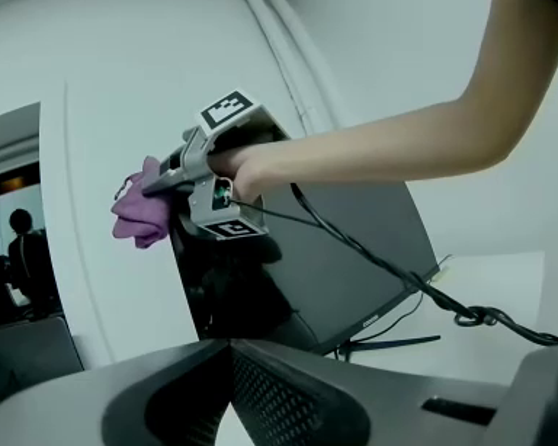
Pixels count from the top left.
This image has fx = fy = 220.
What's the straight distance from the monitor at (346, 266) over to the cloth at (140, 211)?
Answer: 0.374 meters
Distance of the surface at (265, 426) from the lens?
Answer: 0.075 meters
Estimate the distance between the camera and the monitor at (346, 266).
Answer: 0.429 meters
Tell me the distance between the camera and the cloth at (140, 211).
Answer: 0.242 meters
How far away does the surface at (334, 137) sit from the point where this was shot?
Answer: 0.207 meters
checking depth order, the surface at (134, 135) or the surface at (301, 150) nearer the camera?
Answer: The surface at (301, 150)
How far from the camera would you say the surface at (199, 41) is?
Answer: 0.846 meters
